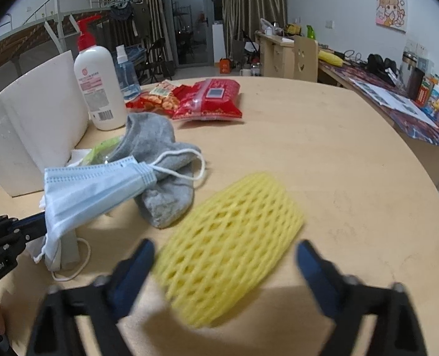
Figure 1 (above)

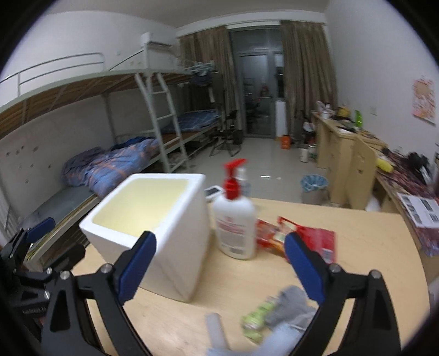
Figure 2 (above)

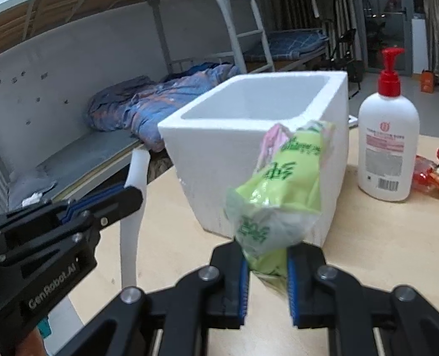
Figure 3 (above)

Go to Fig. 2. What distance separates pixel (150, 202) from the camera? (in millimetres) 340
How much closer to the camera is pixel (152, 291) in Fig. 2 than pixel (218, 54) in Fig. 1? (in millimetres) 2692
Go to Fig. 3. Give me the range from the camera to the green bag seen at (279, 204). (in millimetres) 85
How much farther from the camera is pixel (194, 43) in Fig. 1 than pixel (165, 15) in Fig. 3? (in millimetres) 620
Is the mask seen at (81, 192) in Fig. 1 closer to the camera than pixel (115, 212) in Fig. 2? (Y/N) Y.
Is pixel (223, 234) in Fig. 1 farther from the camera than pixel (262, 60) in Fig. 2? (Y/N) N.
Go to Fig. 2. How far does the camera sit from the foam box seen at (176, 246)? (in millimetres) 196
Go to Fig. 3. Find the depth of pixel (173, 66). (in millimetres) 2483
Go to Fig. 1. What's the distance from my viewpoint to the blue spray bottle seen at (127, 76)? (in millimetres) 335
